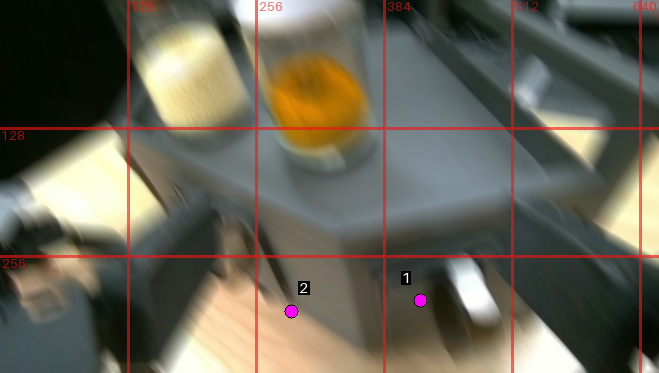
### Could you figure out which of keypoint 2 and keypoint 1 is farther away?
keypoint 2

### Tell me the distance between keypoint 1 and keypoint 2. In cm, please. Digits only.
13

